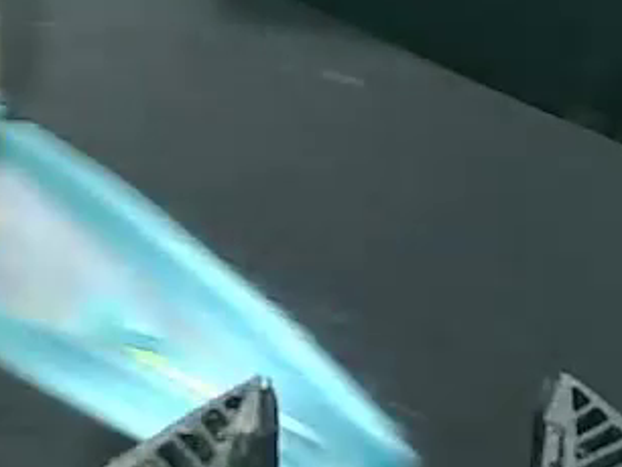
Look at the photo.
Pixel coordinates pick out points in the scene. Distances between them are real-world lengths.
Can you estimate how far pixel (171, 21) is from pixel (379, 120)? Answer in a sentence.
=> Between pixel (379, 120) and pixel (171, 21), the distance is 0.137 m.
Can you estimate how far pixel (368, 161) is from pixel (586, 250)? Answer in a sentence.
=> Between pixel (586, 250) and pixel (368, 161), the distance is 0.113 m.
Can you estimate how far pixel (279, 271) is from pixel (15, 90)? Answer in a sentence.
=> Between pixel (15, 90) and pixel (279, 271), the distance is 0.174 m.
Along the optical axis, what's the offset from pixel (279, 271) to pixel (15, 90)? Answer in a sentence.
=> From the viewpoint, pixel (15, 90) is farther than pixel (279, 271) by approximately 0.070 m.
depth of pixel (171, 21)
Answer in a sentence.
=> The distance from the camera to pixel (171, 21) is 0.524 m.
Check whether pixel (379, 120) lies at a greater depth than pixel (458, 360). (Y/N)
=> Y
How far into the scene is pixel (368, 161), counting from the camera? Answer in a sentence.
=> Pixel (368, 161) lies at roughly 0.455 m from the camera.
